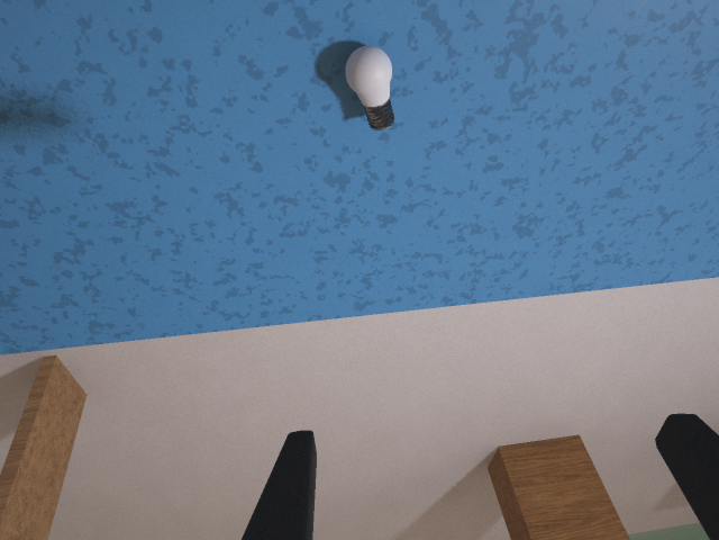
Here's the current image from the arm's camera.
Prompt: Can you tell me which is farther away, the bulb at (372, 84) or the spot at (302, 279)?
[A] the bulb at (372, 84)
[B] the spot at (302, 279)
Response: B

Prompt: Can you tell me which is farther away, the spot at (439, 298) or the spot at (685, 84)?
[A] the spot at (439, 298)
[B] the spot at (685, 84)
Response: A

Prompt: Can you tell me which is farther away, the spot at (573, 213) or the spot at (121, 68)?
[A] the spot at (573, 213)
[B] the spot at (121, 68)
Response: A

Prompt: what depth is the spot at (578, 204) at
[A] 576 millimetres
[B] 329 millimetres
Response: B

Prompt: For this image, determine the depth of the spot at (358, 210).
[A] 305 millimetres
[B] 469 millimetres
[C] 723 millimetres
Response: A

